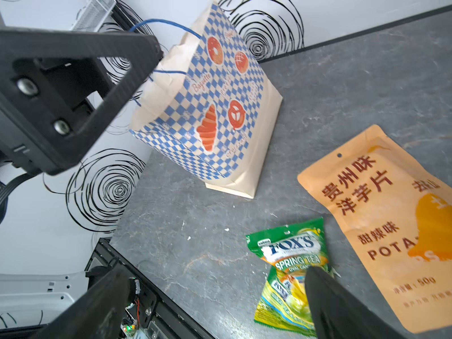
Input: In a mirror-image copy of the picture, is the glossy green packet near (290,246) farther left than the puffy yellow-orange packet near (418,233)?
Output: no
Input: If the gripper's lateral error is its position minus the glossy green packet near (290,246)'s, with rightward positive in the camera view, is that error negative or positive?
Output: negative
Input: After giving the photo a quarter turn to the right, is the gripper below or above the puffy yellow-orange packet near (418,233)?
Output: above
